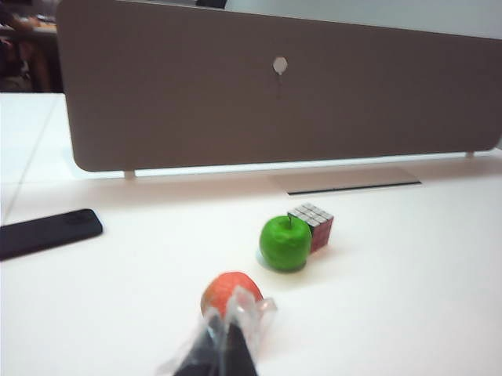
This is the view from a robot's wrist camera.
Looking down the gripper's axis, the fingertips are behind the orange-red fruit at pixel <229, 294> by 0.22 meters.
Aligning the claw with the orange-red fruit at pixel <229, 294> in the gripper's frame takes 0.02 meters left and 0.21 meters down.
